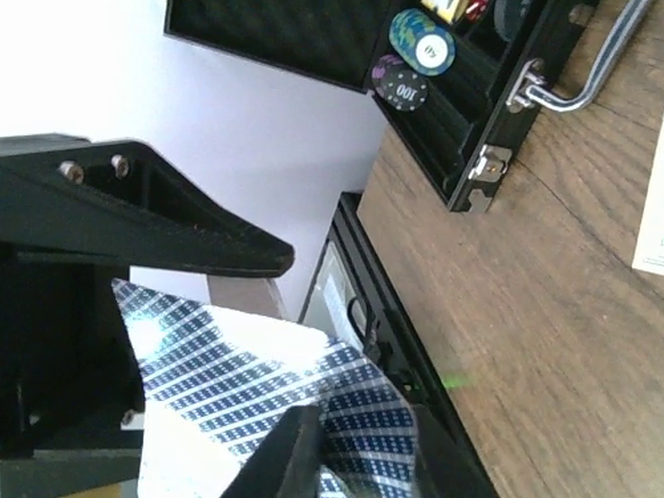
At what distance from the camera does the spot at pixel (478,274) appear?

0.393 m

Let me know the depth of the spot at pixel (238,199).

0.656 m

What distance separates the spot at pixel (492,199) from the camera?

0.383 m

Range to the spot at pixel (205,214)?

0.161 m

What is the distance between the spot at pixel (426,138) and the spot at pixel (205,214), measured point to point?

0.320 m

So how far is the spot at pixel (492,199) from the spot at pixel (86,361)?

0.295 m

